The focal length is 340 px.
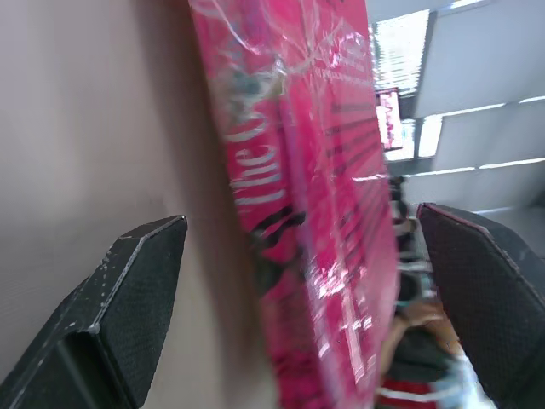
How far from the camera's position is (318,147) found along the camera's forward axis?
106 millimetres

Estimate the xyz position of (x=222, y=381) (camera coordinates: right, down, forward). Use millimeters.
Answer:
(-17, 61, 115)

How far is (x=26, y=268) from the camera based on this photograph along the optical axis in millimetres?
70

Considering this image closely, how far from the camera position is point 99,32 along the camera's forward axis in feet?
0.298

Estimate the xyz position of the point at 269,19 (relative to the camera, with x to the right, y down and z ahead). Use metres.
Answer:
(-0.001, -0.048, 0.086)

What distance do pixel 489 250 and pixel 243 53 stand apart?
7.3cm

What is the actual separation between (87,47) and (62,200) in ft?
0.137

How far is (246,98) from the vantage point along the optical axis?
0.090 meters

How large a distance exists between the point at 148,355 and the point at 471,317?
2.81 inches

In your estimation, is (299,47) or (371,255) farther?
(371,255)

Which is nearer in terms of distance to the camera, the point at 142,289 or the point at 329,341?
the point at 142,289

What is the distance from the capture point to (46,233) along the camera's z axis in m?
0.075

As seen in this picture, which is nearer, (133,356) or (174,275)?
(133,356)

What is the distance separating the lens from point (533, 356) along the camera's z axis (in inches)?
2.26

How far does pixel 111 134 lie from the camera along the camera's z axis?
9.2cm

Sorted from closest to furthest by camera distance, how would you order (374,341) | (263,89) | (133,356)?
(133,356)
(263,89)
(374,341)

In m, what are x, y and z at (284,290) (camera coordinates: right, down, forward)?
(0.004, 0.026, 0.105)

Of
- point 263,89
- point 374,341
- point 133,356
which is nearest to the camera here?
point 133,356

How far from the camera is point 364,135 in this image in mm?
190

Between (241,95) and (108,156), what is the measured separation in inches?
1.56

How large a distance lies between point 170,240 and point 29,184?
3.3 cm

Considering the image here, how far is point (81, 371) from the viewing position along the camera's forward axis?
0.186ft
